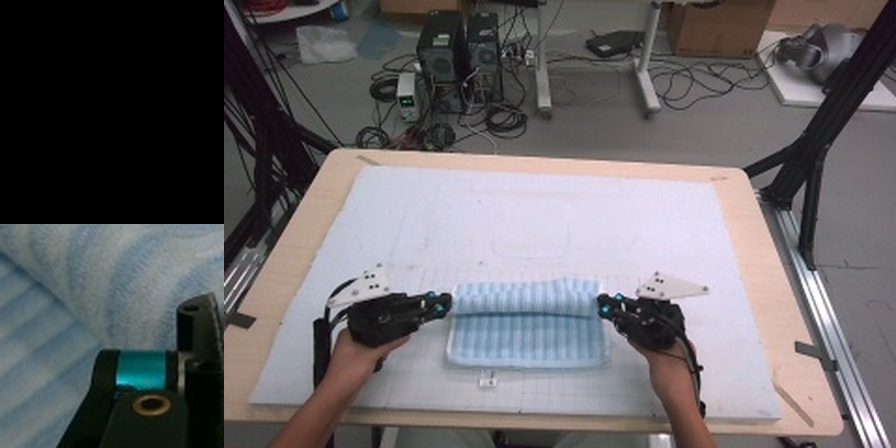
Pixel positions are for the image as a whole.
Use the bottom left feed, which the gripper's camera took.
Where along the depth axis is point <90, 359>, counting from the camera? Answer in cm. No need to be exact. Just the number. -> 19
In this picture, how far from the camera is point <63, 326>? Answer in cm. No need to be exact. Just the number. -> 21
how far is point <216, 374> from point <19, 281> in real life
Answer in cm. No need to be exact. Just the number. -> 18
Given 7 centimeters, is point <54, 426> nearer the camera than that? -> no
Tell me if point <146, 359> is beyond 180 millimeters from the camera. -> no
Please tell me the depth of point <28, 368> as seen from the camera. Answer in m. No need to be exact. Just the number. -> 0.20
